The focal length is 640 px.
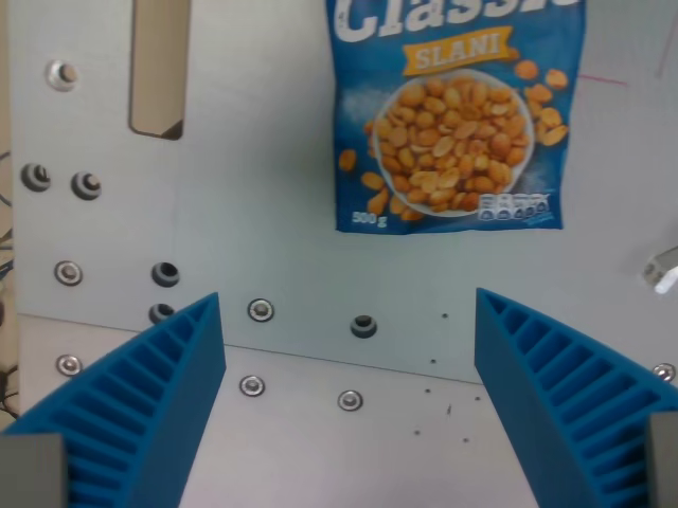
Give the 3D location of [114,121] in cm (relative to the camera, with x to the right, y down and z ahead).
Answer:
(-13.3, -8.7, 38.3)

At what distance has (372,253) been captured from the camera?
41.6cm

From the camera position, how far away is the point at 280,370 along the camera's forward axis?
0.451 metres

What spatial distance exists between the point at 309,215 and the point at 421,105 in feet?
0.333

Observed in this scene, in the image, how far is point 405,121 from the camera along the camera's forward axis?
0.354 meters

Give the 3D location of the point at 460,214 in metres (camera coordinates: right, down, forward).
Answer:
(0.070, -0.032, 0.377)

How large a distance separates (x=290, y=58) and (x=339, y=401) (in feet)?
0.774

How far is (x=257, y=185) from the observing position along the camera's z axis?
0.398 metres

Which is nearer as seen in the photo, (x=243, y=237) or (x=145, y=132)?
(x=145, y=132)

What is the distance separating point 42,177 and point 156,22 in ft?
0.390

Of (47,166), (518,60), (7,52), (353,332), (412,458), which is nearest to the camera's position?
(518,60)

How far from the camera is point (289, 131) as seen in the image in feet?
1.262

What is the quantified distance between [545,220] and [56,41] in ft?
0.979

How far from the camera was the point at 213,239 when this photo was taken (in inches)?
16.22

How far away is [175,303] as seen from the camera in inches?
16.93

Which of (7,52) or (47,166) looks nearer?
(7,52)

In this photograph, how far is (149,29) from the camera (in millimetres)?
363

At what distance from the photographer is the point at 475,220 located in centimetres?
37.6

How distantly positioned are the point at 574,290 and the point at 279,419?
0.224 meters

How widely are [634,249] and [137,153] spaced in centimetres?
31.7

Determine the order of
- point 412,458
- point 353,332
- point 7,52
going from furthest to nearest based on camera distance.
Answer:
point 412,458
point 353,332
point 7,52

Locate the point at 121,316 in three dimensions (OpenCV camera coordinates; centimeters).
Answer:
(-14.7, 3.3, 43.4)

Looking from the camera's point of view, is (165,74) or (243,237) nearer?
(165,74)
